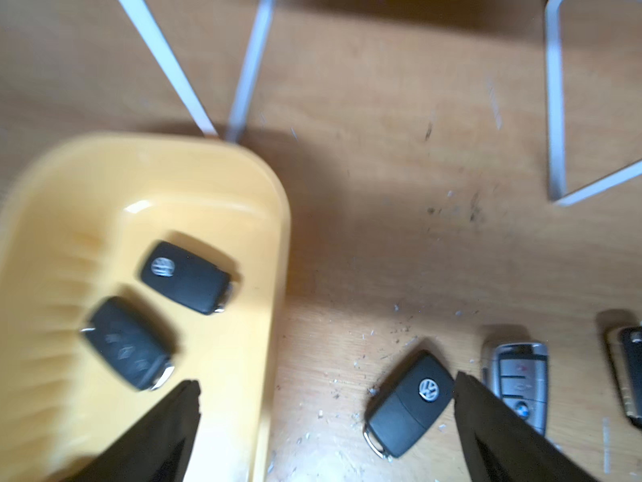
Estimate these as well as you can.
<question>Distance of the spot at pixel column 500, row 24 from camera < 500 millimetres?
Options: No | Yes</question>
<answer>Yes</answer>
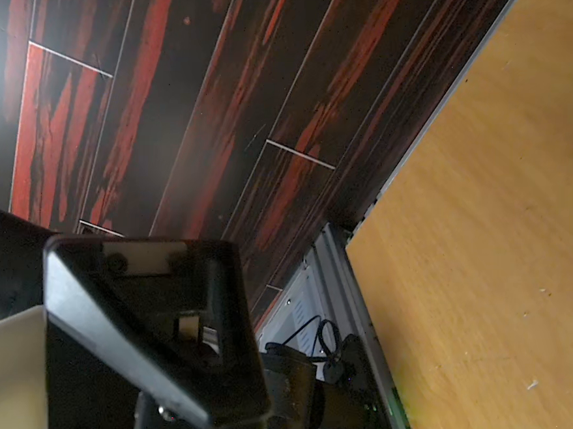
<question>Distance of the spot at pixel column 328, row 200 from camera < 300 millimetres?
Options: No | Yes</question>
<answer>No</answer>
